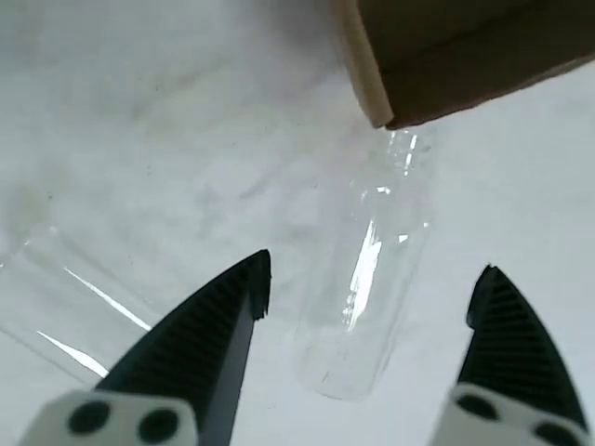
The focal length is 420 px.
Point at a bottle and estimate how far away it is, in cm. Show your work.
Position in the image: (363, 274)
Edge pixels: (321, 250), (412, 277)
Apparent span = √((412 - 321)² + (277 - 250)²) = 95 px
True span ≈ 4.8 cm
Depth = focal length · true span / apparent span = 420 · 4.8 / 95 = 21.2 cm
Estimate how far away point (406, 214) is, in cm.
19.7
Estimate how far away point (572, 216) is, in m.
0.199
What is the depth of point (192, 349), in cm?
9.4
